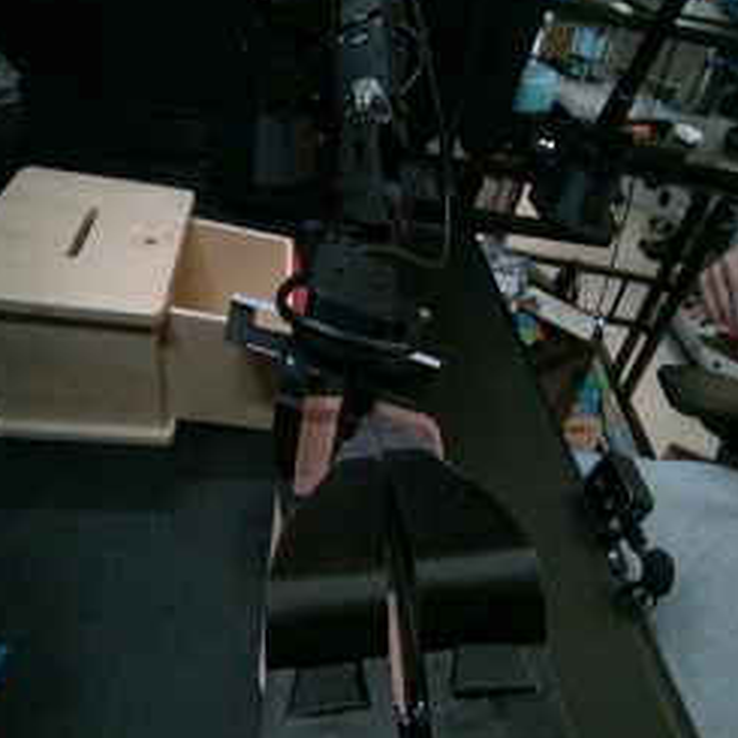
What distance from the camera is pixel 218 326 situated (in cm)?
44.2

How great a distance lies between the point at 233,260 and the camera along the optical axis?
0.56 m

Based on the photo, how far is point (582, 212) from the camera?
983 millimetres

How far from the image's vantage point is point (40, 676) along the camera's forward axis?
0.34m

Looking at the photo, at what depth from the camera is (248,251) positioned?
1.827 feet

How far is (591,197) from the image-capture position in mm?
968
